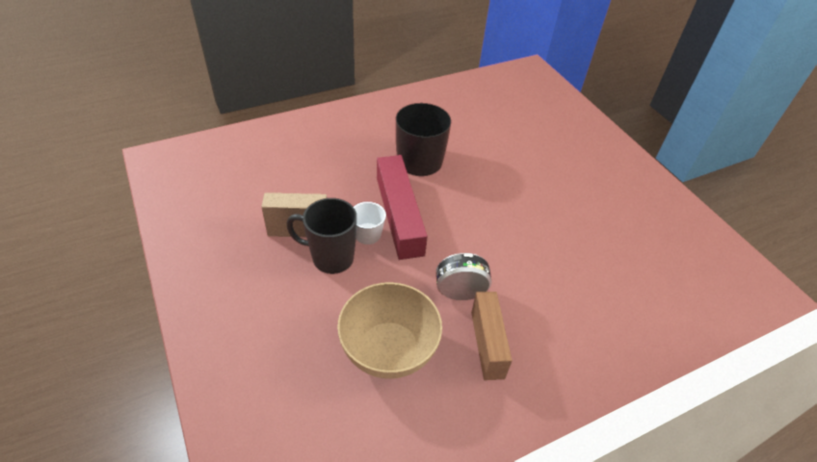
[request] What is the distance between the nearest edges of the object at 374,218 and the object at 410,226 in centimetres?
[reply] 1.1
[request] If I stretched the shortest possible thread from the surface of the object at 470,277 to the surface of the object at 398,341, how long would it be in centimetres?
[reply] 4.5
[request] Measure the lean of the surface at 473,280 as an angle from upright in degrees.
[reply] 0
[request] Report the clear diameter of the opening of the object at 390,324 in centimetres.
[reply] 14.1
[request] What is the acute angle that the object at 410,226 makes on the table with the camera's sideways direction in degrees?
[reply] 77
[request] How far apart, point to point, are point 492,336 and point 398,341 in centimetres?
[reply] 14.2
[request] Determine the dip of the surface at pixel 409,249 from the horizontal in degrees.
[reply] 90
